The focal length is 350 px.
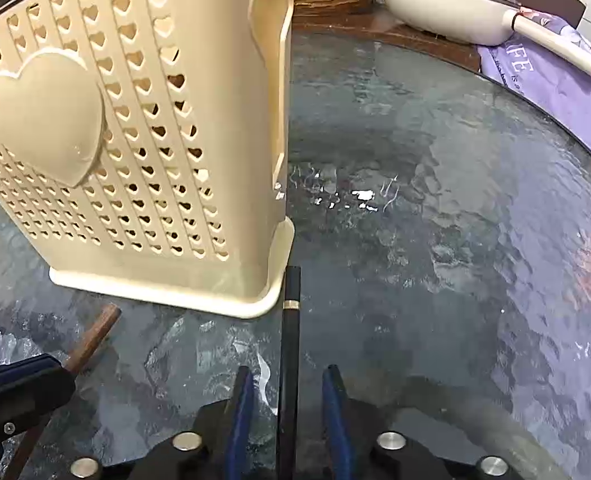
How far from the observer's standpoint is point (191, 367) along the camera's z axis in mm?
131

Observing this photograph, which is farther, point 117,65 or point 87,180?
point 87,180

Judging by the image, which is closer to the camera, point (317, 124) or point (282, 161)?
point (282, 161)

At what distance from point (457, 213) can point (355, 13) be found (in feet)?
2.16

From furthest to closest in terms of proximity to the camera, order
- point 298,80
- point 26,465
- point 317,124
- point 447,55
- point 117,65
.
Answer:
point 447,55
point 298,80
point 317,124
point 26,465
point 117,65

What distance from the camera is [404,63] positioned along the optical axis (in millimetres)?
402

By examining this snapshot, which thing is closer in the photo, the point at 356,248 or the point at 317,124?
the point at 356,248

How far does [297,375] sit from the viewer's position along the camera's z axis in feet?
0.43

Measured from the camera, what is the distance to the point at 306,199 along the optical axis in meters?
0.20

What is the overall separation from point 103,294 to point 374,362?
0.14 meters

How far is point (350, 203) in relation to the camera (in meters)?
0.20

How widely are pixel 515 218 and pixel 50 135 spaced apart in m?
0.25

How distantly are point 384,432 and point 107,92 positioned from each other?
114mm

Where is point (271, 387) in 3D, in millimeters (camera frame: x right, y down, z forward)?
(-9, 58, 126)

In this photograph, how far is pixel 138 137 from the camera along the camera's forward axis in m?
0.08

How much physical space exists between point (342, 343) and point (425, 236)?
82 millimetres

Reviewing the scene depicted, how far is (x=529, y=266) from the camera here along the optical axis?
0.555 feet

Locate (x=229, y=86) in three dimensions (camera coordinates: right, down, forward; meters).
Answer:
(-0.015, -0.035, 0.073)

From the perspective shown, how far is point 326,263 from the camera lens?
0.17 metres

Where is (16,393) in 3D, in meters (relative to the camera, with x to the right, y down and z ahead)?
(-0.101, 0.051, 0.085)

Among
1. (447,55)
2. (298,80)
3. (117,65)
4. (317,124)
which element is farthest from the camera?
(447,55)

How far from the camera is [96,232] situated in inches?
4.76

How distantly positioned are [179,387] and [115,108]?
0.11 meters
